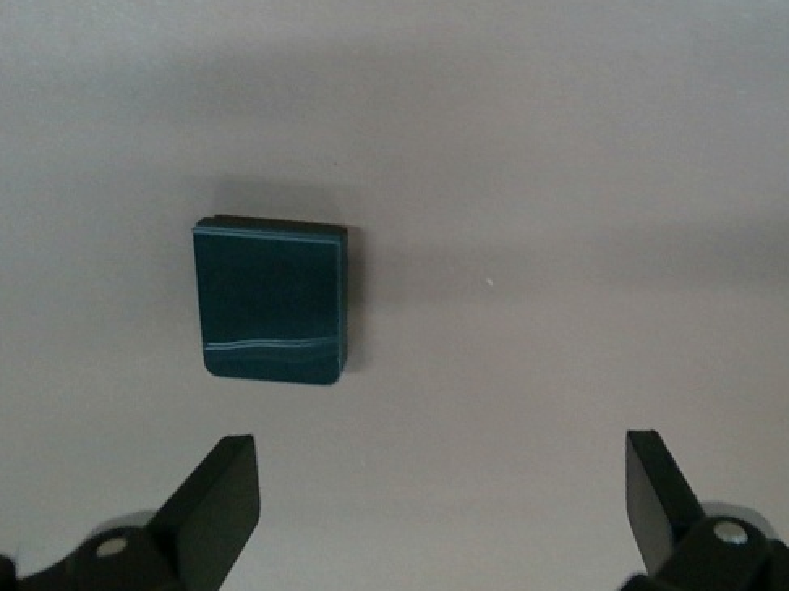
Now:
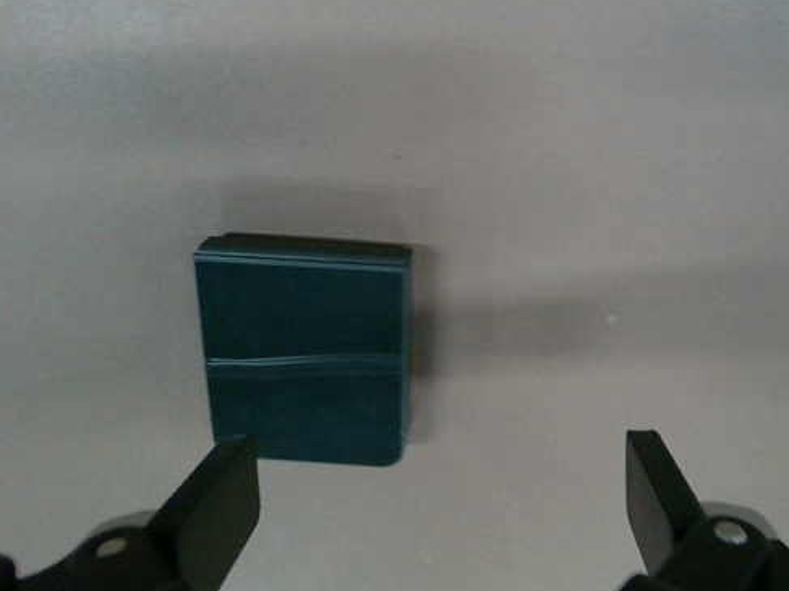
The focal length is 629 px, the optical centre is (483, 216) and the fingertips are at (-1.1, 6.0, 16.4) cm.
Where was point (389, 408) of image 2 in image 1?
[330, 342]
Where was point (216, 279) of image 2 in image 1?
[210, 248]
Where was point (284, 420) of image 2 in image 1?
[255, 350]
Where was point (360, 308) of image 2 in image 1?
[312, 271]
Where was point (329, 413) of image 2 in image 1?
[287, 346]
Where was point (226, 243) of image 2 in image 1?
[216, 222]
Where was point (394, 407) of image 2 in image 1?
[333, 341]
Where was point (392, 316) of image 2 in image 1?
[332, 277]
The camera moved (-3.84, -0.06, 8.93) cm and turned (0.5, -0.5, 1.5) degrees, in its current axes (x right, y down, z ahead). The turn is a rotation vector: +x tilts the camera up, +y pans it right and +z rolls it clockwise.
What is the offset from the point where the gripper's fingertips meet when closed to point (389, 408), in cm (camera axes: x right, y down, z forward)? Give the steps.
Match in image 1: (330, 342)
Lens distortion: small
With the camera's turn undone = (330, 342) rotated by (-0.5, 0.5, -1.5) degrees = (339, 351)
Shift in y = 351 - 408 = -57 px
Pixels from centre = 351 - 216 = 135 px
Depth = (focal length × move down - pixels from centre × move ahead) / shift = (629 × (-0.06) - 135 × 8.93) / (-57) = (-37.74 - 1205.55) / (-57) = -1243.29 / (-57) = 21.8 cm
Right of the camera = (x - centre x) × depth / focal length = (389 - 483) × 21.8 / 629 = -3.3 cm
Down from the camera = (y - centre y) × depth / focal length = (408 - 216) × 21.8 / 629 = 6.7 cm
From the fingertips = (right, down, depth) - fingertips = (-3.3, 6.7, 21.8) - (-1.1, 6.0, 16.4) = (-2.2, 0.7, 5.4) cm
Is that point where the fingertips would close? no
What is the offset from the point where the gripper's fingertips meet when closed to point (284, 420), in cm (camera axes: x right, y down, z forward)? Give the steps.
Match in image 1: (255, 350)
Lens distortion: small
With the camera's turn undone = (255, 350) rotated by (-0.5, 0.5, -1.5) degrees = (264, 361)
Shift in y = 361 - 420 = -59 px
Pixels from centre = 361 - 216 = 145 px
Depth = (focal length × move down - pixels from centre × move ahead) / shift = (629 × (-0.06) - 145 × 8.93) / (-59) = (-37.74 - 1294.85) / (-59) = -1332.59 / (-59) = 22.6 cm
Right of the camera = (x - centre x) × depth / focal length = (284 - 483) × 22.6 / 629 = -7.2 cm
Down from the camera = (y - centre y) × depth / focal length = (420 - 216) × 22.6 / 629 = 7.3 cm
From the fingertips = (right, down, depth) - fingertips = (-7.2, 7.3, 22.6) - (-1.1, 6.0, 16.4) = (-6.1, 1.3, 6.2) cm
Is that point where the fingertips would close? no
